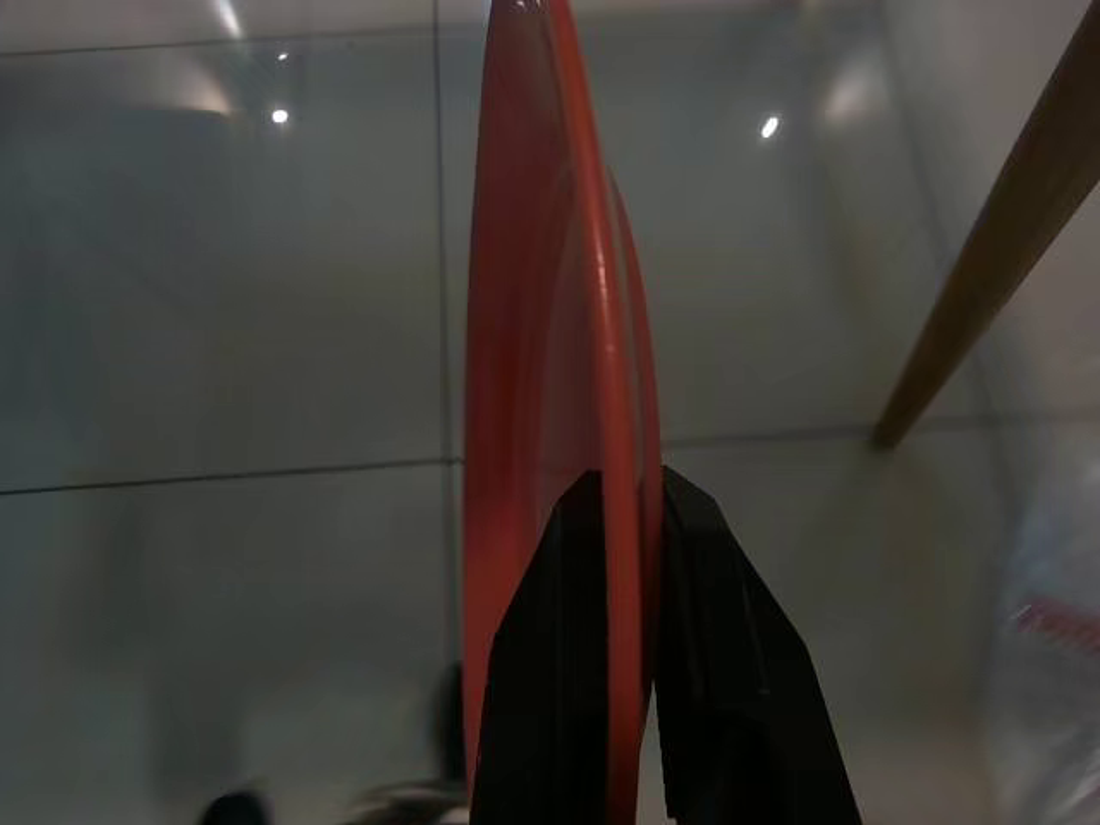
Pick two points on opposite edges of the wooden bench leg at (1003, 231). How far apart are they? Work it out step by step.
Real span ≈ 4.2 cm
Edges: (979, 219), (1042, 252)
Apparent span = √((1042 - 979)² + (252 - 219)²) = 71 px
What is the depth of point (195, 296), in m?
0.823
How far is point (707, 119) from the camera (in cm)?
84.0
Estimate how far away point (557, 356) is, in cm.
17.4
